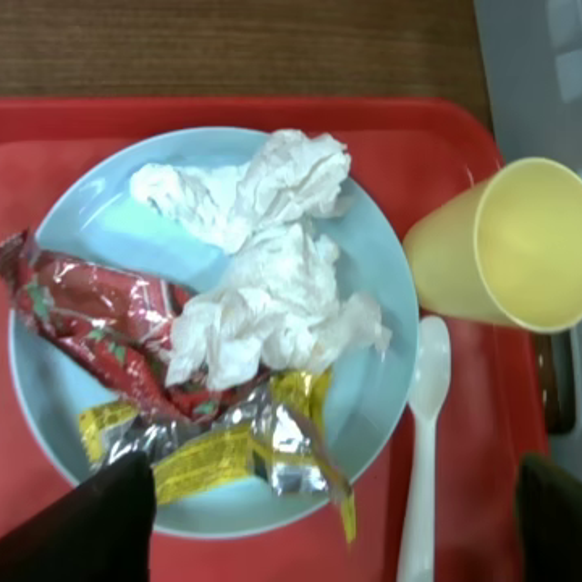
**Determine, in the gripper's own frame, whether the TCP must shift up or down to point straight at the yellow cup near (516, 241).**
down

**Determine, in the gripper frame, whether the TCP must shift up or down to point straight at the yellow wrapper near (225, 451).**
down

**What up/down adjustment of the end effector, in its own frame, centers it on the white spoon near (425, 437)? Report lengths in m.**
0.120 meters down

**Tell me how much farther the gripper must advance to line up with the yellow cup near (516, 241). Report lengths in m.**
about 0.183 meters

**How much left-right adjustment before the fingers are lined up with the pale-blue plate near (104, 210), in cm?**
10.1 centimeters left

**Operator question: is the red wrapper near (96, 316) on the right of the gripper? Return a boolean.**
false

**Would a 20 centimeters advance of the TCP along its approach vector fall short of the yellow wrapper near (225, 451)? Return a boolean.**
false

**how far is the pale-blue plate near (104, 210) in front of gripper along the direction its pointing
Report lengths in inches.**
about 5.8 inches

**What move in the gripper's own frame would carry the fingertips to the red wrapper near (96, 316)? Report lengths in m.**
0.096 meters left, 0.029 meters down, 0.113 meters forward

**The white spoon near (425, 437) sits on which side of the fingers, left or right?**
right

